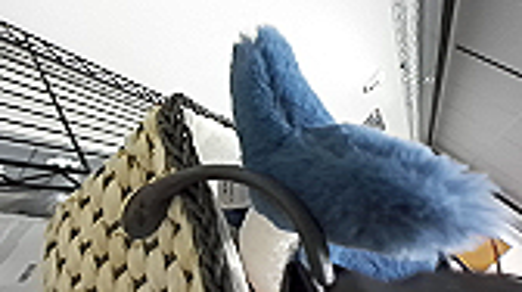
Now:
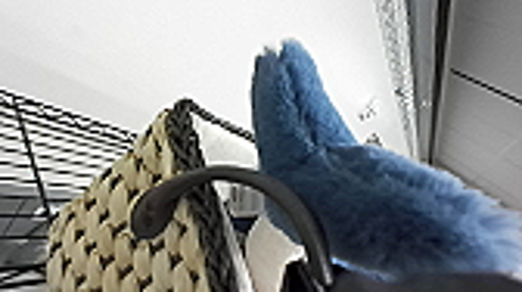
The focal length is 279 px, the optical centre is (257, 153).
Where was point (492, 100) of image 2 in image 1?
[495, 76]
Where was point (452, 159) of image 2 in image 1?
[450, 141]
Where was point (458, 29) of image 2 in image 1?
[465, 1]
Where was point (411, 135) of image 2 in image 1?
[413, 112]
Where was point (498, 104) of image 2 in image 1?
[501, 79]
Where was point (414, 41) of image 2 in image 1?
[422, 13]
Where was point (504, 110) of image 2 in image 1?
[507, 85]
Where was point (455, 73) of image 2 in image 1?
[459, 48]
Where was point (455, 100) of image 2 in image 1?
[457, 78]
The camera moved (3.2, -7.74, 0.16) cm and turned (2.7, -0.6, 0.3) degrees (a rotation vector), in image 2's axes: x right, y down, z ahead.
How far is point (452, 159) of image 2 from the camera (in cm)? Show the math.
In image 1: (450, 141)
Lens distortion: small
Corrected for the turn = (450, 141) rotated by (-2.7, 0.6, -0.3) degrees = (454, 153)
Disparity in y = 153 - 159 = -6 px, too small to triangulate
Depth by eye ≈ 317.9 cm
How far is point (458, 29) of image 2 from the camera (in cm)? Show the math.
In image 1: (465, 1)
Lens distortion: small
Corrected for the turn = (465, 1) rotated by (-2.7, 0.6, -0.3) degrees = (464, 15)
Disparity in y = 15 - 29 = -14 px
Pixels from centre = 15 - 153 = -138 px
Depth = (focal length · move down - pixels from centre · move ahead) / disparity = (279 · (-7.74) - (-138) · 0.16) / (-14) = (-2159.46 - (-22.08)) / (-14) = -2137.38 / (-14) = 152.7 cm
